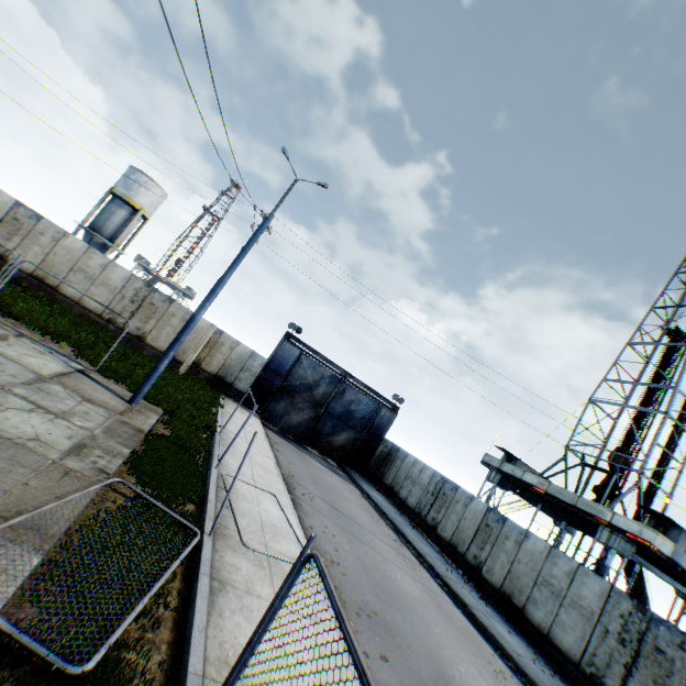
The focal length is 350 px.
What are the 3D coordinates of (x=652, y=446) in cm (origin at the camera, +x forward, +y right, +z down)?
(2421, 2152, 725)

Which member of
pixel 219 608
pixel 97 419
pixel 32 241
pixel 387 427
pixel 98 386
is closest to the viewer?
pixel 219 608

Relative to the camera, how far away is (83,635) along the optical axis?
3825 mm

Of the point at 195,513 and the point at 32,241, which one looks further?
the point at 32,241

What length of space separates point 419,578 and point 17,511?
12732 millimetres

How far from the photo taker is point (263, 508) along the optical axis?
9.95 metres

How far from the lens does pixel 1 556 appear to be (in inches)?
162

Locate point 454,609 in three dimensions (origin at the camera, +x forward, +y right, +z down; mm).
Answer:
(12181, 3891, 9290)

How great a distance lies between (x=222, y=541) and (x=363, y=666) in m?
5.78

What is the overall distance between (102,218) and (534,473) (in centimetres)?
4714

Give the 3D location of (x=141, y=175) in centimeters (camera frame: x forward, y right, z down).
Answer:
(3495, -1988, -1649)

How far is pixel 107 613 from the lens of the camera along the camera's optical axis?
14.3 feet

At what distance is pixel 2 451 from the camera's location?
580cm

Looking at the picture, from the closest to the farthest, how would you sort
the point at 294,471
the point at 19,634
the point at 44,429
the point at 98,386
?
the point at 19,634 < the point at 44,429 < the point at 98,386 < the point at 294,471

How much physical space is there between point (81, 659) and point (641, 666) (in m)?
15.1

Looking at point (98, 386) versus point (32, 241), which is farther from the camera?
point (32, 241)

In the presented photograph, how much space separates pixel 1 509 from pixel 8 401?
3600 mm

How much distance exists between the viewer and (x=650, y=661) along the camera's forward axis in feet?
34.3

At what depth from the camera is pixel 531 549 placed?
49.4 feet

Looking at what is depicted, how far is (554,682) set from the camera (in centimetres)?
1078

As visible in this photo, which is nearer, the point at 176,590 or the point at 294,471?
the point at 176,590

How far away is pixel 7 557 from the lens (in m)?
4.12

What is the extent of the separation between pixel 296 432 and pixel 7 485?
21.5 meters
